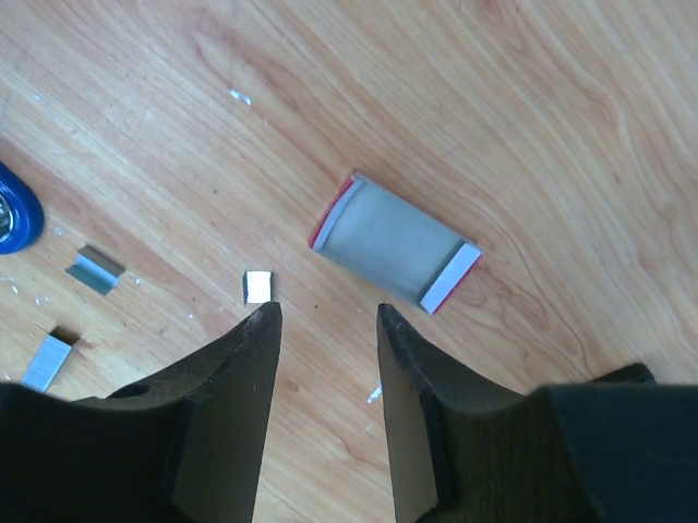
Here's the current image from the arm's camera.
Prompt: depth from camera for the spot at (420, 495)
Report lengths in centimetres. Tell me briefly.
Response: I'd say 7.0 cm.

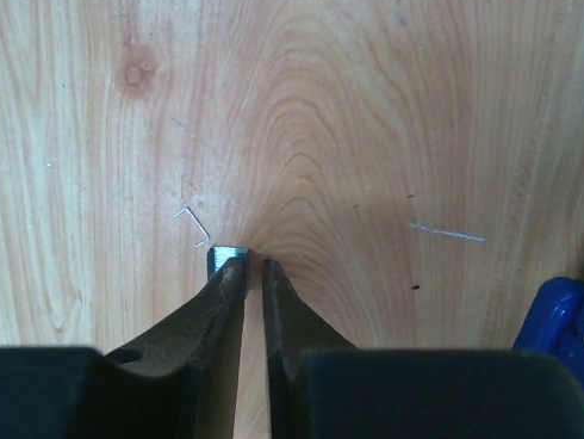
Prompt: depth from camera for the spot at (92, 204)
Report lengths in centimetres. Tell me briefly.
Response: I'd say 15.1 cm.

